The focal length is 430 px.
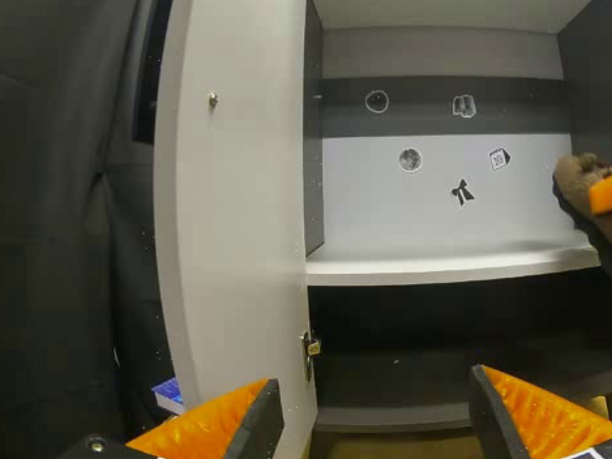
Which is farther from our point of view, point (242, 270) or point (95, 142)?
point (95, 142)

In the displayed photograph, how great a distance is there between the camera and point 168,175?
185mm

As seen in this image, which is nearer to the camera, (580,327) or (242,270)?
(242,270)

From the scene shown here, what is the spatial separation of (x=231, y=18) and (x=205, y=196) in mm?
133

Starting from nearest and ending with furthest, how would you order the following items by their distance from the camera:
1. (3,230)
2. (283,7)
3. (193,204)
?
1. (193,204)
2. (283,7)
3. (3,230)

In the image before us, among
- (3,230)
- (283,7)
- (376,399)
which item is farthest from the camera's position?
(3,230)

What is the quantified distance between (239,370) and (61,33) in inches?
50.43

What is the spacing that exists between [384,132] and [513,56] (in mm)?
307

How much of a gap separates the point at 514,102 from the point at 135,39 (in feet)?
3.94

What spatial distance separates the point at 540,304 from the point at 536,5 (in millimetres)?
622

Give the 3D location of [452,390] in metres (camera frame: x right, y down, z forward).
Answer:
(0.197, 0.269, 0.527)

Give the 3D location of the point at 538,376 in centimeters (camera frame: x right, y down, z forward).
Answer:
(33.5, 26.6, 52.0)

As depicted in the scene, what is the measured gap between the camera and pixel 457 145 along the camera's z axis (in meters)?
0.66

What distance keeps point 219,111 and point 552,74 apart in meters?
0.70

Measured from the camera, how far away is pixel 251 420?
134 mm

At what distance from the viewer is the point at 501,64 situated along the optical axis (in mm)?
638

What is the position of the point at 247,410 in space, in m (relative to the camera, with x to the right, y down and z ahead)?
(-0.024, 0.078, 0.143)

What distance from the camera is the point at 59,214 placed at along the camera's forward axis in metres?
1.09

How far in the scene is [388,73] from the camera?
652 mm

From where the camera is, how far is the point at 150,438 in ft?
0.36

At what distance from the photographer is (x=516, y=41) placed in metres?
0.63

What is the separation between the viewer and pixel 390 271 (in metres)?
0.43

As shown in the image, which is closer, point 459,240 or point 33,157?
point 459,240
